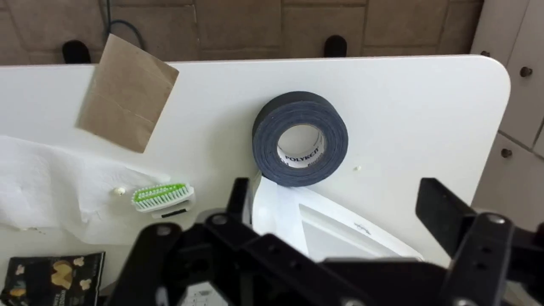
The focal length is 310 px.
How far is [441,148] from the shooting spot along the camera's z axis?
0.58 m

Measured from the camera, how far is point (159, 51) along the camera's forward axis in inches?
46.31

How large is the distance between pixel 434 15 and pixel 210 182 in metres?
1.15

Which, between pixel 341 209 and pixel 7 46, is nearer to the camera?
pixel 341 209

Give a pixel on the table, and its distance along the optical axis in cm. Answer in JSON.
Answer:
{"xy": [403, 106], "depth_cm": 53.4}

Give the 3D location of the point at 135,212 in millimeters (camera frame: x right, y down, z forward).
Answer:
(-260, 110, 589)

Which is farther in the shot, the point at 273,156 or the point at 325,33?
the point at 325,33

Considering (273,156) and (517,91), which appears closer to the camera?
(273,156)

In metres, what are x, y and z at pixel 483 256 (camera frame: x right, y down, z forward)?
(0.059, 0.029, 0.088)

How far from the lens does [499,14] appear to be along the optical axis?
1.11 meters

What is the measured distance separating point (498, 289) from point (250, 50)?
47.91 inches

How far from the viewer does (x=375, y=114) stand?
1.759 ft

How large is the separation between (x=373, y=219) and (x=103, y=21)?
111.1cm

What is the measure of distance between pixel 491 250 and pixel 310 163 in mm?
431

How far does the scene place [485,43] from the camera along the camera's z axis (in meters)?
1.19

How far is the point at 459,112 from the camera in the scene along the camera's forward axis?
0.55 m

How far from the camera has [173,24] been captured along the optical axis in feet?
3.71

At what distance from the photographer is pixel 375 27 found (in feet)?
3.96
